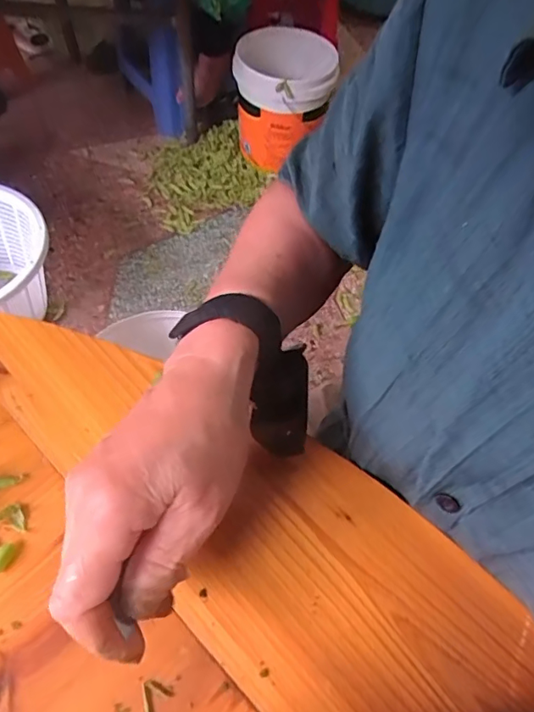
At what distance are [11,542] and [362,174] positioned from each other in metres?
0.286

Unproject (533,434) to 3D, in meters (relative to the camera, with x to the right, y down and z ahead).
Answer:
(0.110, 0.032, 0.211)

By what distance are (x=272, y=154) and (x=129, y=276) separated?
0.627 m

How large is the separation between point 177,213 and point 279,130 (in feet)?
1.300

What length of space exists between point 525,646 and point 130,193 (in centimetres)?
160.3

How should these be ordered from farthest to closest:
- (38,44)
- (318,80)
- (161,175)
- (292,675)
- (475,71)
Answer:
(38,44) → (161,175) → (318,80) → (292,675) → (475,71)

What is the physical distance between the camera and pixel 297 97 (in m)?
1.462

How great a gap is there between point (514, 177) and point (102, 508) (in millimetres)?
210

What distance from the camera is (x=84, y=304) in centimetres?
129.6

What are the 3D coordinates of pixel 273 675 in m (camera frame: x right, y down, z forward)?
(0.003, 0.163, 0.260)

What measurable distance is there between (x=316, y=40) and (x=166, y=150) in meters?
0.591

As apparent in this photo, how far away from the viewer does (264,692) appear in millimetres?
256

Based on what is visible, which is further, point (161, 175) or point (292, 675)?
point (161, 175)

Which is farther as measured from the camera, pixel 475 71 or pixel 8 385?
pixel 8 385

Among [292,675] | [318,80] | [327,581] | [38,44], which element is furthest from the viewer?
[38,44]

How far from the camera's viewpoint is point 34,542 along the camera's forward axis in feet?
0.940

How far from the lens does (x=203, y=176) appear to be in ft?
5.402

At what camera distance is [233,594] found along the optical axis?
0.279 metres

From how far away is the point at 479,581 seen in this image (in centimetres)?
29.3

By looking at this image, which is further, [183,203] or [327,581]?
[183,203]

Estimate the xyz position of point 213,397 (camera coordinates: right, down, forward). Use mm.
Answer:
(-25, 19, 238)

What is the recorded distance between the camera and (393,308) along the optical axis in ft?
0.880

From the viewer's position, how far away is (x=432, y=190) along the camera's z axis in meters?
0.249
